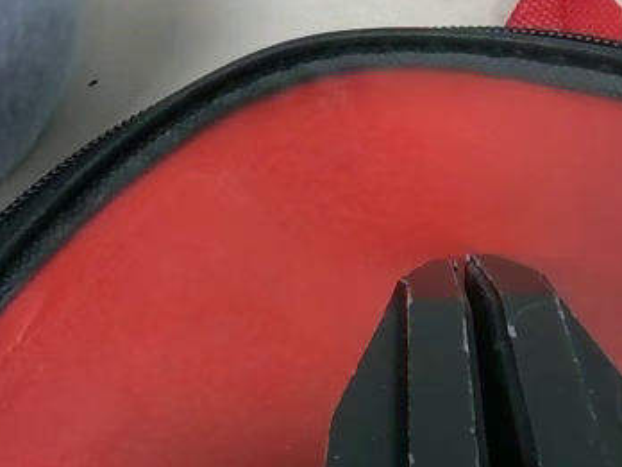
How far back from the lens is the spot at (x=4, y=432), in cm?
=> 10.4 centimeters
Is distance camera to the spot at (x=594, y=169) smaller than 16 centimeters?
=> Yep
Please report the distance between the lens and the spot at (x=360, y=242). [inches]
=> 4.4 inches
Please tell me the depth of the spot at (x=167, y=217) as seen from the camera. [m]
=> 0.116 meters
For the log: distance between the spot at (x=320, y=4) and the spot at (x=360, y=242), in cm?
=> 6.6 centimeters
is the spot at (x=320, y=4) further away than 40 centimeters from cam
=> Nope
